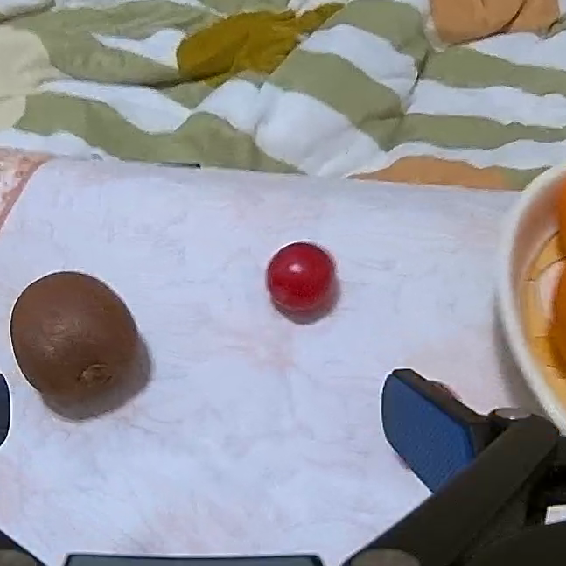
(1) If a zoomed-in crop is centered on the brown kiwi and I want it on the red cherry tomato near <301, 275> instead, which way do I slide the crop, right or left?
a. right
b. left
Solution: a
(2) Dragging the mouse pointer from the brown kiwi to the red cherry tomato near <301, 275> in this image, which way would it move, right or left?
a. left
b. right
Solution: b
